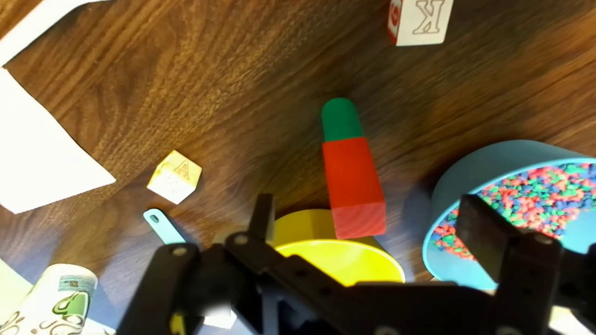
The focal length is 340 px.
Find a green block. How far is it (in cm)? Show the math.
Position in the image: (342, 128)
Endpoints: (322, 121), (357, 116)
Apparent span = √((357 - 322)² + (121 - 116)²) = 35 px
True span ≈ 2.6 cm
Distance from the camera = focal length · true span / apparent span = 340 · 2.6 / 35 = 25.3 cm
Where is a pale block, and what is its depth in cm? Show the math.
Position in the image: (177, 175)
Endpoints: (164, 198), (187, 158)
Apparent span = √((187 - 164)² + (198 - 158)²) = 46 px
True span ≈ 4.0 cm
Distance from the camera = focal length · true span / apparent span = 340 · 4.0 / 46 = 29.6 cm
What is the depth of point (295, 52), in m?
0.25
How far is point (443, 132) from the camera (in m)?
0.30
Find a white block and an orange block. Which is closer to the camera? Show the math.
White block: pixel (419, 16), depth ≈ 20.6 cm
Orange block: pixel (359, 207), depth ≈ 18.6 cm
Comparison: 18.6 < 20.6
Closer to the camera: orange block
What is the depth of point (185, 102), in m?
0.27
